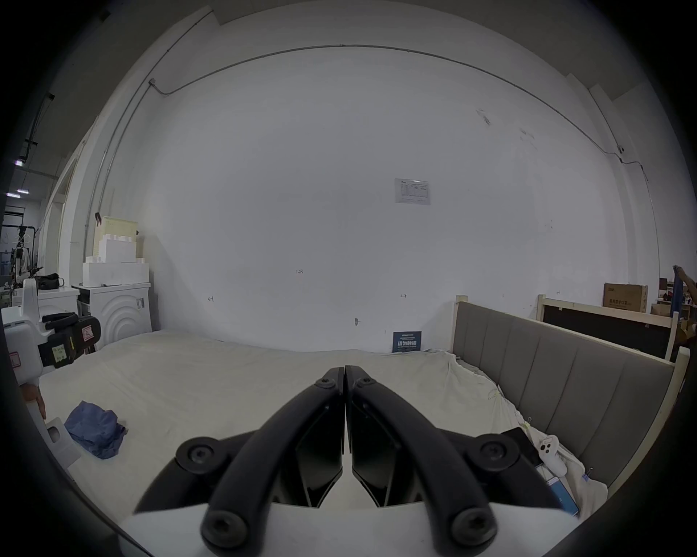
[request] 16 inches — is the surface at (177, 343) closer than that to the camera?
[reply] no
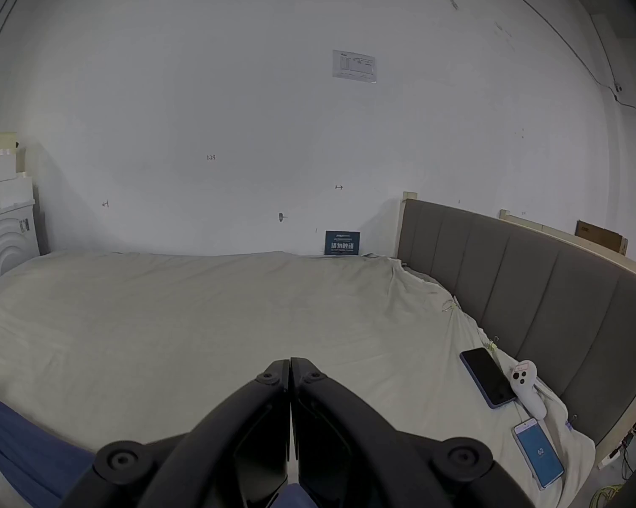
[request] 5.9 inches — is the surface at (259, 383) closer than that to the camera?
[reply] yes
